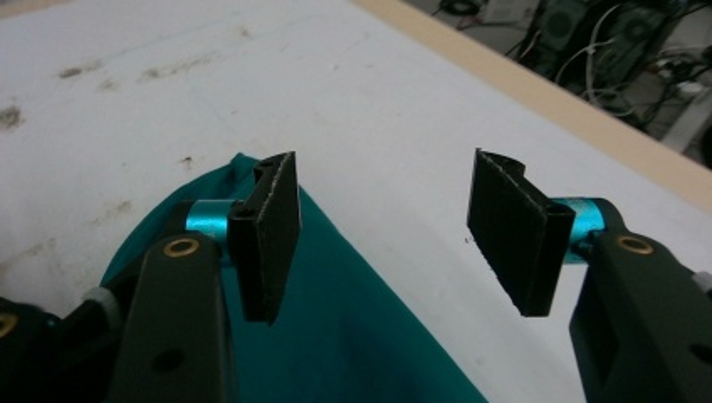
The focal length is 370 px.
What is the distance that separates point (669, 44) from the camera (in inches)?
65.78

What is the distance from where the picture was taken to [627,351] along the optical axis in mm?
59

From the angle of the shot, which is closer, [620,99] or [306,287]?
[306,287]

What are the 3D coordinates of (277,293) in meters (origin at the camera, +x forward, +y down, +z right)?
(0.091, 0.023, -0.019)

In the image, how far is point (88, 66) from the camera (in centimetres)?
32.7

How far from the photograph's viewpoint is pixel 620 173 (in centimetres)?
26.2

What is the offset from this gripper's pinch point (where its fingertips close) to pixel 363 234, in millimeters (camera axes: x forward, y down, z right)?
(114, 14, -4)

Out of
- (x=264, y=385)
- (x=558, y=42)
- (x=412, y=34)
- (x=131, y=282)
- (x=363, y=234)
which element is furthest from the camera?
(x=558, y=42)

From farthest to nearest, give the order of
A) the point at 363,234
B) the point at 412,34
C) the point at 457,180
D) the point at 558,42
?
the point at 558,42 > the point at 412,34 > the point at 457,180 > the point at 363,234

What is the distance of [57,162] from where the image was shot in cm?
25.6

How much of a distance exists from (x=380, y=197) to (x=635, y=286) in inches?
7.30

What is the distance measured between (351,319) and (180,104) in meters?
0.23

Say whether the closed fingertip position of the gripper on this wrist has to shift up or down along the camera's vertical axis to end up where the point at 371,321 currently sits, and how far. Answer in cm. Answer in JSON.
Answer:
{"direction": "down", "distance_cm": 5.6}

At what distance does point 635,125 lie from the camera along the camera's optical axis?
1334 mm

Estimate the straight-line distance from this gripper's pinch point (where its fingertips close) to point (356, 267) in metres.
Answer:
0.10

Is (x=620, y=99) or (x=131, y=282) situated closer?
(x=131, y=282)

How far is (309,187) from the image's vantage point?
248 mm

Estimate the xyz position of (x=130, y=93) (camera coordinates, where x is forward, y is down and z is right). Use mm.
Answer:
(305, -91, -189)

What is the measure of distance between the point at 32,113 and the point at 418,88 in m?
0.31

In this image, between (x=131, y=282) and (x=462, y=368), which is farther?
(x=462, y=368)

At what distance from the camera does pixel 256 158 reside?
26.3 centimetres

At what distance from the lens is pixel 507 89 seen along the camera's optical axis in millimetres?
327

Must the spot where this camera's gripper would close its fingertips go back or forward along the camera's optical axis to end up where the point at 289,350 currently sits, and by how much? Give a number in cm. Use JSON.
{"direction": "forward", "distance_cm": 6.8}

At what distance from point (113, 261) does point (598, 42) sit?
163.8 centimetres

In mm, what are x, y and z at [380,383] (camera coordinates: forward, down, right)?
(173, 87, 12)

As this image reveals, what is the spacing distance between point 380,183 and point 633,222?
0.17 meters

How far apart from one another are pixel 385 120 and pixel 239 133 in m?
0.11
